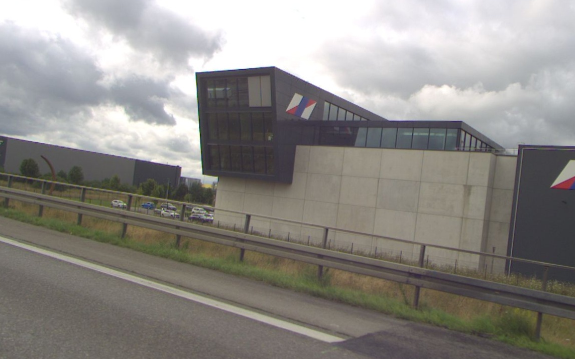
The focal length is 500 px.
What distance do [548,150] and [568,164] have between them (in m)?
2.73

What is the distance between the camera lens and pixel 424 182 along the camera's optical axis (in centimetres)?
6395

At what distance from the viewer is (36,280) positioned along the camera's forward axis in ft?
23.0

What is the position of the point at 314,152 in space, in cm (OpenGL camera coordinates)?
(421, 398, -7575)

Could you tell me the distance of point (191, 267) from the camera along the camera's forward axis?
10001mm

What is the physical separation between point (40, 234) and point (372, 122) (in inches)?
2669

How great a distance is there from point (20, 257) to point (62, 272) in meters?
1.36

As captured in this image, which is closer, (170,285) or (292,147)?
(170,285)

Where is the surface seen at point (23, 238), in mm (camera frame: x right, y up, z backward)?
(-5478, -1210, -10970)

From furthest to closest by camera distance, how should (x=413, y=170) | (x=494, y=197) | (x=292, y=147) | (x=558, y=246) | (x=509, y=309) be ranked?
(x=292, y=147) > (x=413, y=170) > (x=494, y=197) > (x=558, y=246) > (x=509, y=309)

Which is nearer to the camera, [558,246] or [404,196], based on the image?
[558,246]

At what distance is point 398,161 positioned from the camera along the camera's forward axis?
2620 inches

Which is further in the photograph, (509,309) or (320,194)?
(320,194)

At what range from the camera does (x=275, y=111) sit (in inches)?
2920

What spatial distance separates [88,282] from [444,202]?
59.2 meters

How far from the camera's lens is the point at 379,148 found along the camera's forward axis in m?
68.7

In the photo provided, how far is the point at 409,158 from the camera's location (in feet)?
216

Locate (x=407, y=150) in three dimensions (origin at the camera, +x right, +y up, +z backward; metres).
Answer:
(16.26, 3.88, -66.06)

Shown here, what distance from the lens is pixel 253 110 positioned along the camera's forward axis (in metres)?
77.3

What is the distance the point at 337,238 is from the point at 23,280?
65886mm

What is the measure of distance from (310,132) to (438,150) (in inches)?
923

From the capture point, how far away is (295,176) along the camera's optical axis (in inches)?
3057

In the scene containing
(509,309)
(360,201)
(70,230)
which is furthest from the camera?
(360,201)
